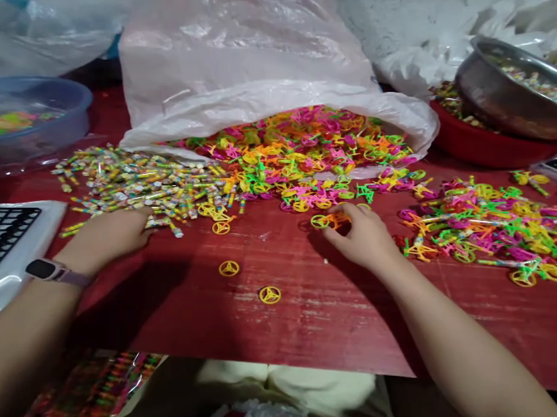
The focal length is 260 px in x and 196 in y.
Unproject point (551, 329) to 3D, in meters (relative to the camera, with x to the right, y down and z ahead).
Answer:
(0.389, 0.226, 0.371)

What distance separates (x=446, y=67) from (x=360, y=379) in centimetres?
99.0

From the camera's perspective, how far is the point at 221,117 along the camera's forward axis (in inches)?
16.33

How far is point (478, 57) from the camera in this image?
1.396 ft

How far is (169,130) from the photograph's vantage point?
452 millimetres

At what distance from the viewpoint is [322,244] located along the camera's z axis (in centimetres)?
44.5

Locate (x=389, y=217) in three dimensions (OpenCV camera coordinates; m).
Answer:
(0.215, 0.022, 0.495)

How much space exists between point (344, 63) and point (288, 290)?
644 mm

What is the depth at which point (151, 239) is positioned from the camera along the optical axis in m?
0.460

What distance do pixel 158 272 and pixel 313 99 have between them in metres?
0.420

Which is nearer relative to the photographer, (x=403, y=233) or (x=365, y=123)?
(x=403, y=233)

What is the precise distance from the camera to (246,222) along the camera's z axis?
48.3 centimetres

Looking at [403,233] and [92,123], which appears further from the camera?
[92,123]

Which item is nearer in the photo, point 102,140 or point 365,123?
point 365,123

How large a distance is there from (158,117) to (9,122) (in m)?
0.557

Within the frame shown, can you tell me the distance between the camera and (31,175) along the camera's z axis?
569 mm

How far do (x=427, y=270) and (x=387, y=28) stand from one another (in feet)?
3.466

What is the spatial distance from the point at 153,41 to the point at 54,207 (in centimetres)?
48.8

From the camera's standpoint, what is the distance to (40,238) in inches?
17.61

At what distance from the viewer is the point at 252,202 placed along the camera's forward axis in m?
0.511

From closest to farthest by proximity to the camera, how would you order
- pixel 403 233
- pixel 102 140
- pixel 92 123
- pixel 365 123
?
pixel 403 233 → pixel 365 123 → pixel 102 140 → pixel 92 123

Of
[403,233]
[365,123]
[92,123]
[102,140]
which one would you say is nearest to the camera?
[403,233]

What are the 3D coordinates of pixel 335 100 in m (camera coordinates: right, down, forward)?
(0.087, -0.217, 0.378)
